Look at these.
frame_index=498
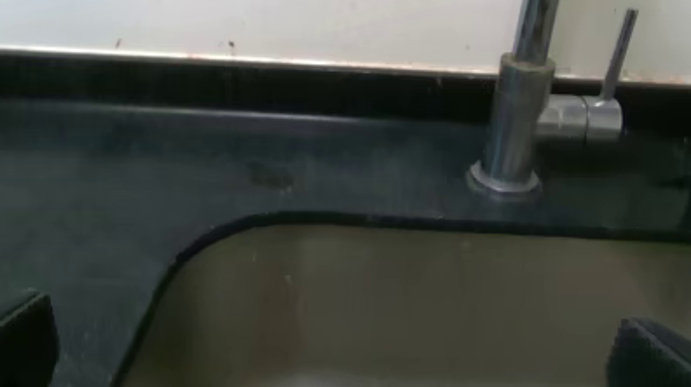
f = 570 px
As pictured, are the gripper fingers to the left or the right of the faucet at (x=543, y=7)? left
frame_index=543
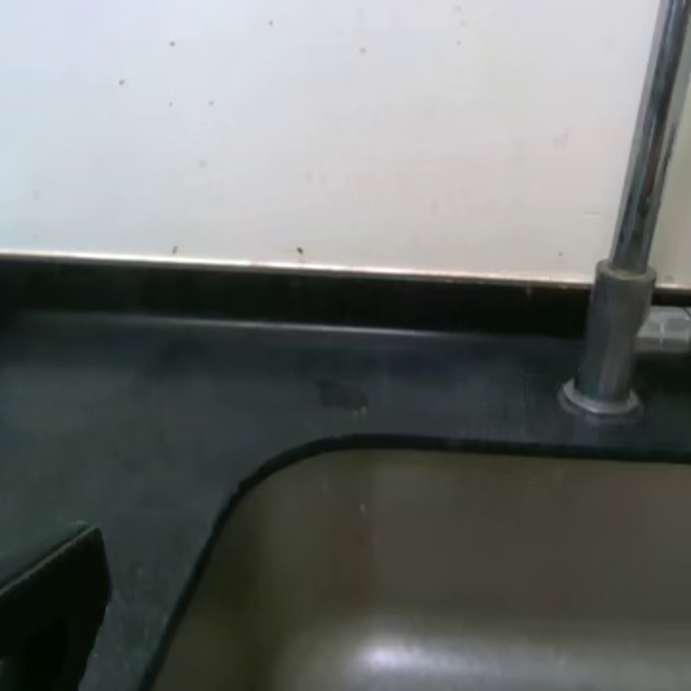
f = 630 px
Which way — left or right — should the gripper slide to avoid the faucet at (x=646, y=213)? left
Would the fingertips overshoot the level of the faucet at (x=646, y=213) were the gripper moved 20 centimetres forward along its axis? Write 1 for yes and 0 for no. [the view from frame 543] 0
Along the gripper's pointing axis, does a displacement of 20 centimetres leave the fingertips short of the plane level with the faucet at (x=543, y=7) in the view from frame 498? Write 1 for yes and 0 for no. 1
